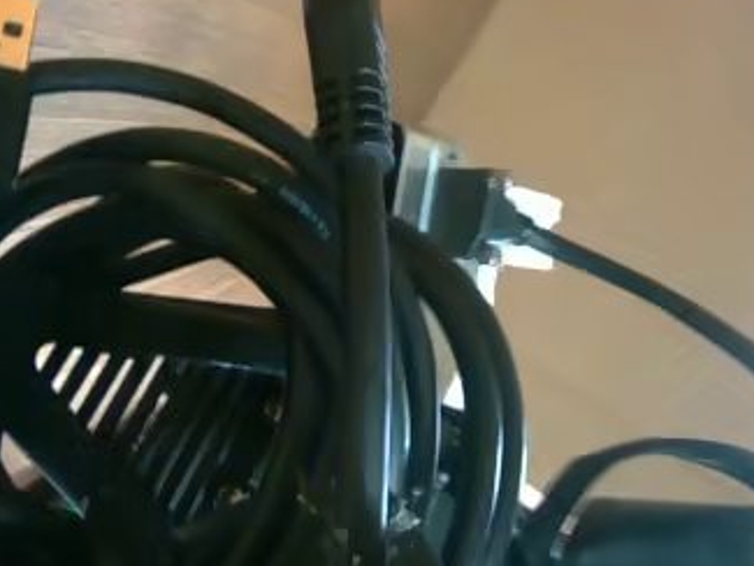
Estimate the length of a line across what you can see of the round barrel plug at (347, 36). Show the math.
Real size ≈ 1.1 cm
Opposite edges: (306, 41), (380, 33)
Apparent size = √((380 - 306)² + (41 - 33)²) = 74 px
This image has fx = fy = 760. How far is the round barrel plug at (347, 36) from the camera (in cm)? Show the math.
Distance from the camera = focal length × real size / apparent size = 760 × 1.1 / 74 = 11.3 cm
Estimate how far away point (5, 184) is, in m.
0.116
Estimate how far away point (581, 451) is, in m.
0.903
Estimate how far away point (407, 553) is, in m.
0.080
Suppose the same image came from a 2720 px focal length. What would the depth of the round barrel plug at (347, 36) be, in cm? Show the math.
Distance from the camera = focal length × real size / apparent size = 2720 × 1.1 / 74 = 40.4 cm
